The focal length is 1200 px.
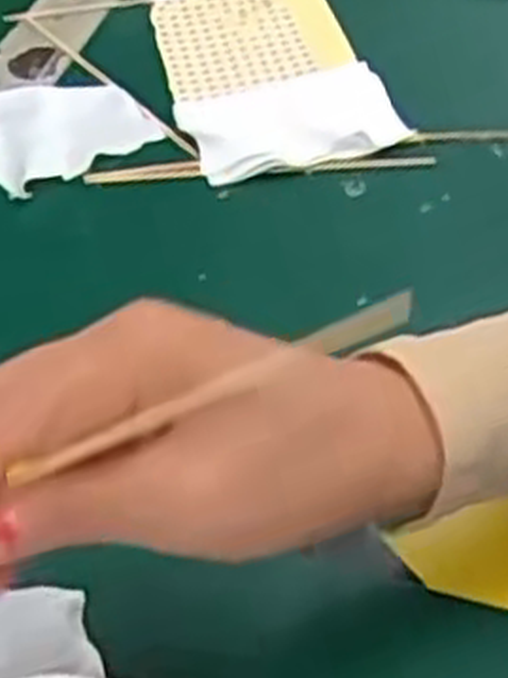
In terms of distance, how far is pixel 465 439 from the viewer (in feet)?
0.990

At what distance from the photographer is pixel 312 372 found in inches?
10.98

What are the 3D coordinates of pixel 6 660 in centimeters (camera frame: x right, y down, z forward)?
(-6.8, 8.7, 34.7)

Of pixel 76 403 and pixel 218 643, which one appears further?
pixel 218 643

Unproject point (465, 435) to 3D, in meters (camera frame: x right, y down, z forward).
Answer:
(0.053, 0.024, 0.302)

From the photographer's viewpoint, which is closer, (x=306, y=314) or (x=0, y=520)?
(x=0, y=520)

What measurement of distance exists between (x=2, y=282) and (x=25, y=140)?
67 millimetres

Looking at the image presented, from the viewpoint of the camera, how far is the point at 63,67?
22.68 inches

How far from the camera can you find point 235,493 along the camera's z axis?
27.6 cm

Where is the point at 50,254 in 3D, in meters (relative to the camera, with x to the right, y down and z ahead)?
(-0.083, -0.035, 0.493)

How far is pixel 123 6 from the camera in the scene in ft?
2.005

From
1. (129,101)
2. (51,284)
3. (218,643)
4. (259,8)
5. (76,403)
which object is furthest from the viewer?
(259,8)

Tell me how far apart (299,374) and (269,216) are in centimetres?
23.4

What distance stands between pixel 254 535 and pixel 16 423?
0.059 m

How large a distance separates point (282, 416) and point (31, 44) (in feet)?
1.228

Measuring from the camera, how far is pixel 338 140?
1.665 ft

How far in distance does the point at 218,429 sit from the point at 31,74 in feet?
1.146

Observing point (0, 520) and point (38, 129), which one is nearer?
point (0, 520)

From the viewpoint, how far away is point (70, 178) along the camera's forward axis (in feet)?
1.672

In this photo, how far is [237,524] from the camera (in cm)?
27.8

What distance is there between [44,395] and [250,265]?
244 millimetres

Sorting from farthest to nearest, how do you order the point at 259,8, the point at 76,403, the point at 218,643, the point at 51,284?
the point at 259,8
the point at 51,284
the point at 218,643
the point at 76,403

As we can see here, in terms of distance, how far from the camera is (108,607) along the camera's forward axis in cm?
36.2
